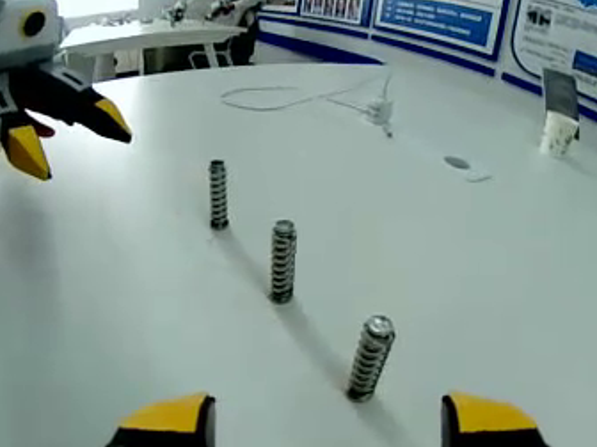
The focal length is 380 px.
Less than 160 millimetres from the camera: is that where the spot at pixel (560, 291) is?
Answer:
no
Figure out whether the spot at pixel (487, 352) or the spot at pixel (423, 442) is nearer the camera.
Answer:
spot at pixel (423, 442)
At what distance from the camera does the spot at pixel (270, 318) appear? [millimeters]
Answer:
232
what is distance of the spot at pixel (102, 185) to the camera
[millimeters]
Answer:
356
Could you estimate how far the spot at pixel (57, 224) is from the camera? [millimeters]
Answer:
294
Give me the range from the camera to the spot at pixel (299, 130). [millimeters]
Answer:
526
